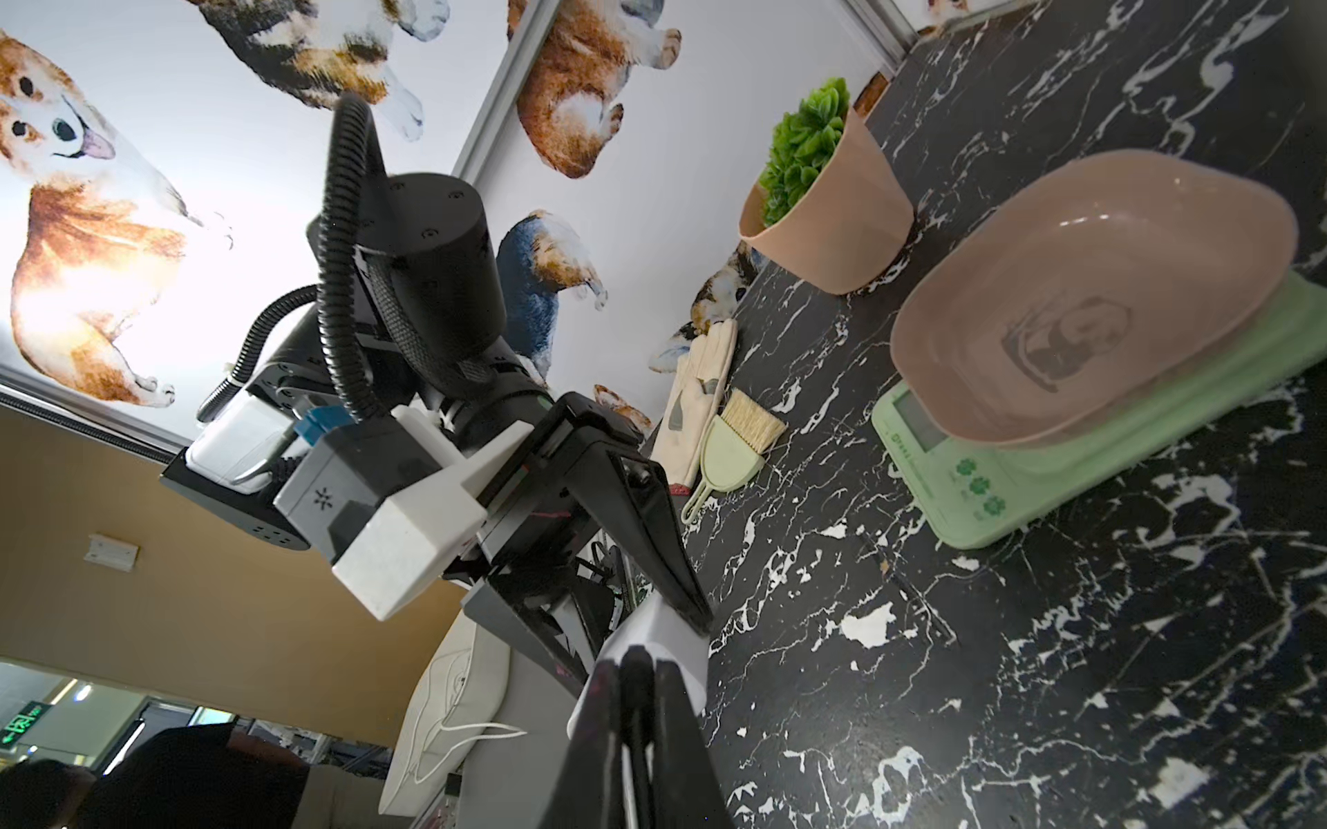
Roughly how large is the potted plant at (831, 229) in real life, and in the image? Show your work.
Real span: about 16.6 cm
Edge pixels: (776, 127), (862, 286)
Span in the image = sqrt((862 - 776)^2 + (286 - 127)^2) = 181 px
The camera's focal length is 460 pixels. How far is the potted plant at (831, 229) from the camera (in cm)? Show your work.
Depth = focal length * real span / span in the image = 460 * 16.6 / 181 = 42.2 cm
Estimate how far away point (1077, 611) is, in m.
0.232
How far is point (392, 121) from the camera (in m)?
0.606
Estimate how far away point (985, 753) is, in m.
0.238
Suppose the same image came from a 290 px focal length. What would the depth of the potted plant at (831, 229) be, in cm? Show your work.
Depth = focal length * real span / span in the image = 290 * 16.6 / 181 = 26.6 cm
